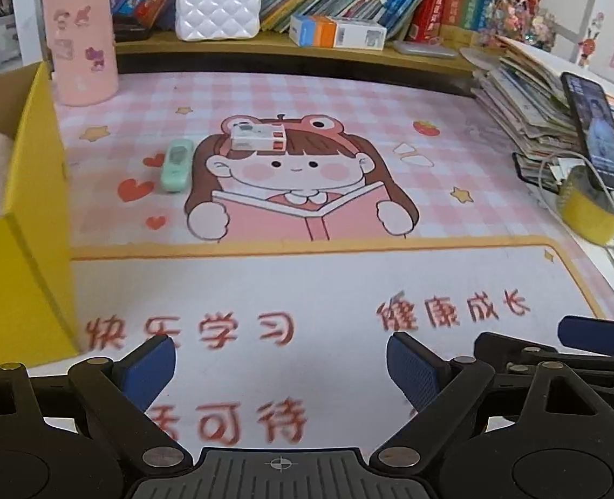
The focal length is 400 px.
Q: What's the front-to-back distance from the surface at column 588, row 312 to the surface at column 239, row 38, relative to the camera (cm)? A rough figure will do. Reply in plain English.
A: The surface at column 239, row 38 is more remote from the camera than the surface at column 588, row 312 by 23 centimeters.
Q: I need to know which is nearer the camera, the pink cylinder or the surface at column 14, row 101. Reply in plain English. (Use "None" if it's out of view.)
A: Depth-wise, of the pink cylinder and the surface at column 14, row 101, the nearer is the surface at column 14, row 101.
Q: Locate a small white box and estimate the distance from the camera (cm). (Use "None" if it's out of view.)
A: column 258, row 137, 39 centimeters
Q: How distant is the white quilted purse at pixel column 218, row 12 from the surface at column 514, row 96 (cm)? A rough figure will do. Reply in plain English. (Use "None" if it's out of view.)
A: In the real scene, the surface at column 514, row 96 and the white quilted purse at pixel column 218, row 12 are separated by 44 centimeters, point to point.
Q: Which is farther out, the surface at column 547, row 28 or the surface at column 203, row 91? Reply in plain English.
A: Of the pair the surface at column 547, row 28 and the surface at column 203, row 91, the one farther out is the surface at column 547, row 28.
